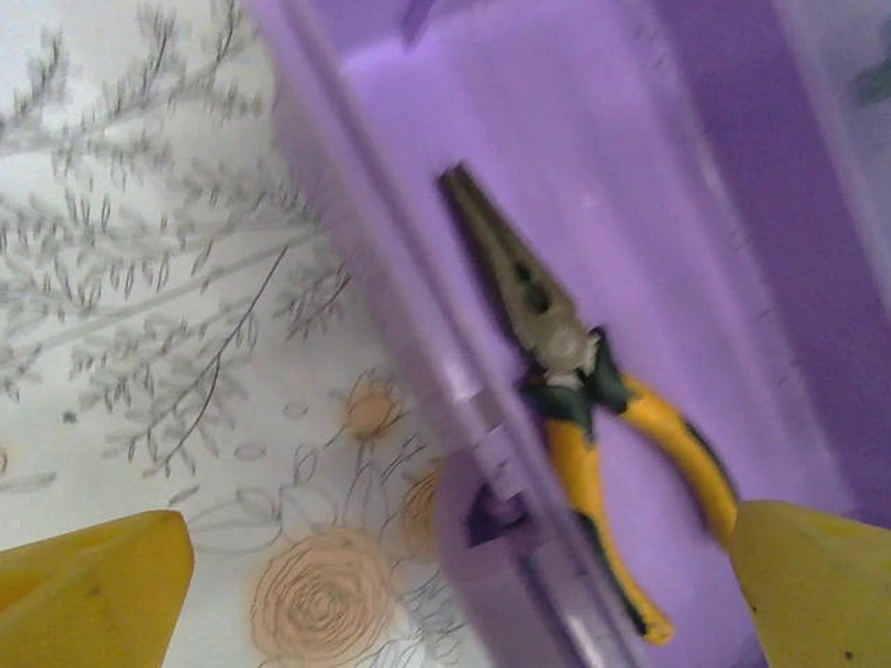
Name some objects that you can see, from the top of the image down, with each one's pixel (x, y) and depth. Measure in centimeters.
purple plastic box: [673, 164], 19.2 cm
yellow-handled pliers: [574, 370], 16.4 cm

